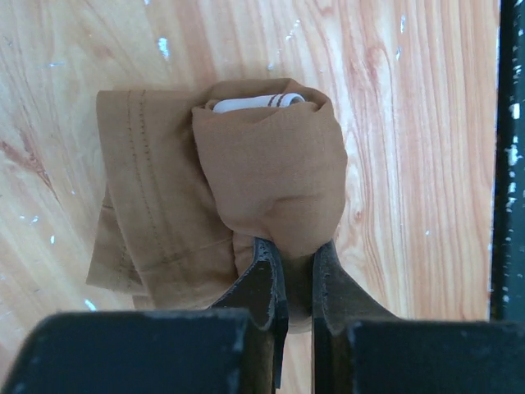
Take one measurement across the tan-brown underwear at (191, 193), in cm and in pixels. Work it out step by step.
Physical size ≈ 9.1 cm
Edges: (106, 193), (344, 193)
Size in the image = 344 - 106 = 238 px
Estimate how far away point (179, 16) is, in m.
0.128
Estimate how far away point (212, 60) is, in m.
0.136
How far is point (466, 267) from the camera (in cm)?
20.4
